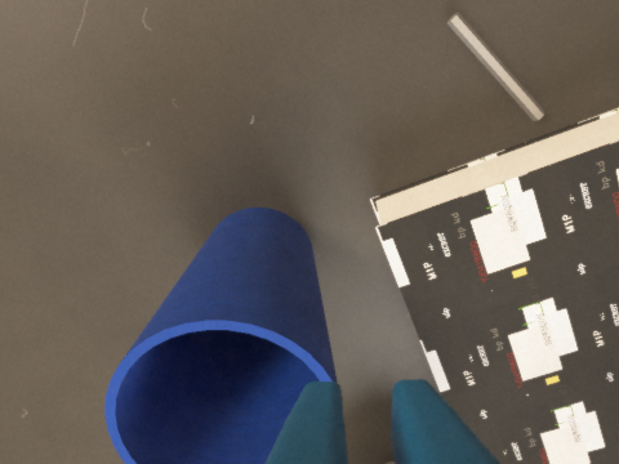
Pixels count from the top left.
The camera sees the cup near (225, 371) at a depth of 24 cm.
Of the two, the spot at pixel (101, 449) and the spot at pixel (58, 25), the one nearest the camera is the spot at pixel (58, 25).
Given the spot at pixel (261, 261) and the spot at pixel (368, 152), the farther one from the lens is the spot at pixel (368, 152).
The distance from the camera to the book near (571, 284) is 25 cm.
